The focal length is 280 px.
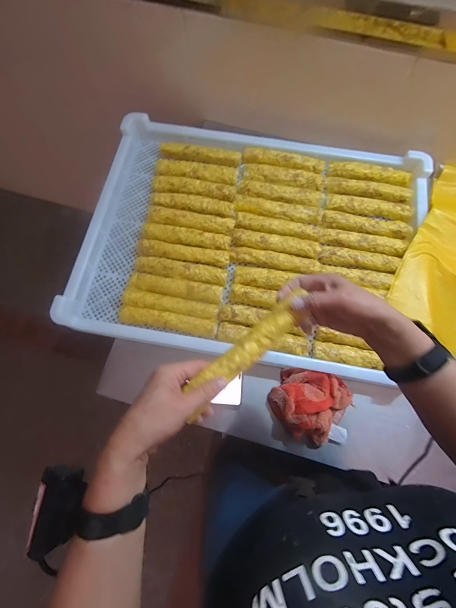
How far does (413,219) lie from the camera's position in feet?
2.224

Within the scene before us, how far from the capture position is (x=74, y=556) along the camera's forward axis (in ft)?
0.774

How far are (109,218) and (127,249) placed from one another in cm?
9.4

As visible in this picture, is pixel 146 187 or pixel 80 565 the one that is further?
pixel 146 187

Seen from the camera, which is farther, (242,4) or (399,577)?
(242,4)

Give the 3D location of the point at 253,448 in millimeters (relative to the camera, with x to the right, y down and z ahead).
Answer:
(53, 296, 573)

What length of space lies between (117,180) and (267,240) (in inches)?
17.04

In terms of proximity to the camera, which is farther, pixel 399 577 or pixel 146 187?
pixel 146 187

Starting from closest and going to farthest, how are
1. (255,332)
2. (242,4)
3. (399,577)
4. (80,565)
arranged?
(399,577) < (80,565) < (255,332) < (242,4)

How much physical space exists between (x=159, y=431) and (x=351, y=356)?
1.486 feet

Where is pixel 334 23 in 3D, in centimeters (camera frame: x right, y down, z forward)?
(22.1, -58.4, 58.1)

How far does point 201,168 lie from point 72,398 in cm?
134.0

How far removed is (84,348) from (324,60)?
157.3 cm

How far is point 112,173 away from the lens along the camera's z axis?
74.5 cm

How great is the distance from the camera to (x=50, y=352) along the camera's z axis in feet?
4.751

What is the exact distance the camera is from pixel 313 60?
0.655m

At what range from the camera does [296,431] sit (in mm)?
542

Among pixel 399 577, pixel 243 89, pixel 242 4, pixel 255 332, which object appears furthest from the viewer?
pixel 243 89

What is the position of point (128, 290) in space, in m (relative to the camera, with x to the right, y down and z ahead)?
(-0.225, -0.030, 0.629)

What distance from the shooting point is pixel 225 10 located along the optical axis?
611mm

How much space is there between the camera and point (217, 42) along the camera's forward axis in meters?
0.664

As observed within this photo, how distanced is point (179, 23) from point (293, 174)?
42.0 cm

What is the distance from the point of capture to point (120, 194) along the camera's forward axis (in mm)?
730
